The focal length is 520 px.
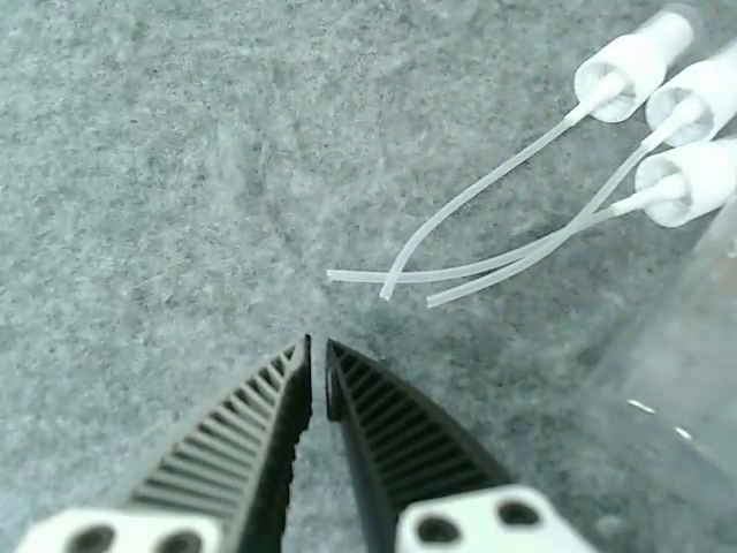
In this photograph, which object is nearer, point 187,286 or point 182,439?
point 182,439

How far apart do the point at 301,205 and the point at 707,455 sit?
0.474 ft

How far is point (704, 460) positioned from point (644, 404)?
2.1cm

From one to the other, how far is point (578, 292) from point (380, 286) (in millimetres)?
63

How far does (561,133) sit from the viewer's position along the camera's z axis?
0.178m

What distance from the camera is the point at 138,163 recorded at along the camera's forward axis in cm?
18.8

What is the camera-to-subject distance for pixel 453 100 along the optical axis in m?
0.184

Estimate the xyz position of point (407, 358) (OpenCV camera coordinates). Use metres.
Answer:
(0.012, 0.025, 0.164)

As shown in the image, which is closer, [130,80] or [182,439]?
[182,439]

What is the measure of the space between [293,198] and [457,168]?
0.189 ft

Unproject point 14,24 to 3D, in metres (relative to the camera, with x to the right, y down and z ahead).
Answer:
(-0.143, -0.104, 0.209)

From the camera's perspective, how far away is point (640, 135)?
0.576 feet

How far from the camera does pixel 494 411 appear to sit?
157mm

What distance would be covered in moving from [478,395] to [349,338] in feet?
0.144

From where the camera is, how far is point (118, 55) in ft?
0.657

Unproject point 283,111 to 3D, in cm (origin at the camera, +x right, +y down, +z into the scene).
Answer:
(-3.0, -6.1, 18.8)

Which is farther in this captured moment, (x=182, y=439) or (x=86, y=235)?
(x=86, y=235)

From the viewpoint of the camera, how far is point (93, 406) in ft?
0.551

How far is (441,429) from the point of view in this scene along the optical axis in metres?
0.098

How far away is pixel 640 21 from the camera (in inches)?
7.34

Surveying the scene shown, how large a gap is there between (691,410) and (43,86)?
25.0cm
